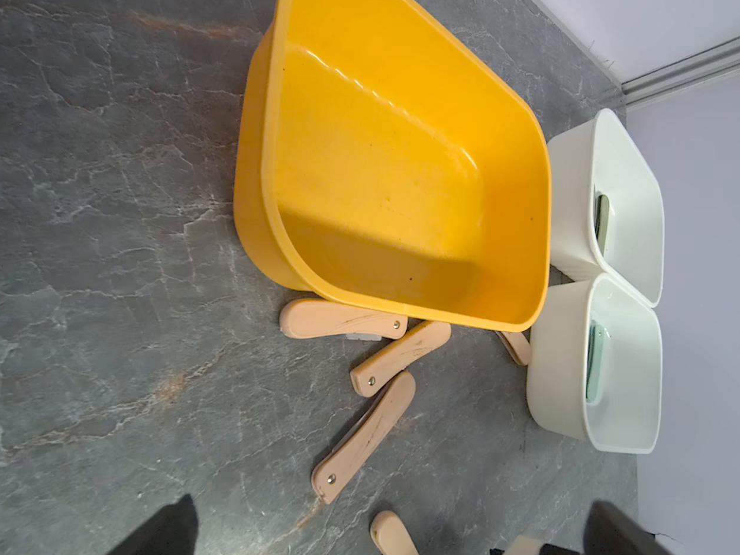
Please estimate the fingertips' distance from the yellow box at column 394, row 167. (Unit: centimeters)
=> 25.2
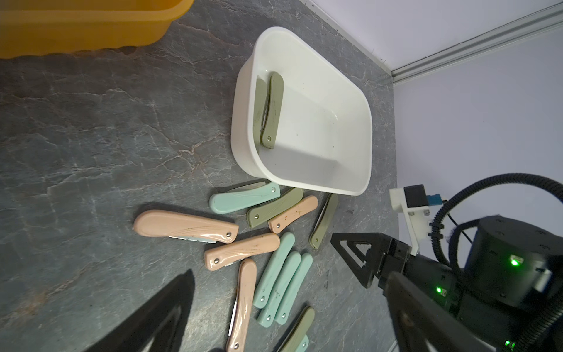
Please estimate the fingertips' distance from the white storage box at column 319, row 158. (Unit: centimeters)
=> 27.4
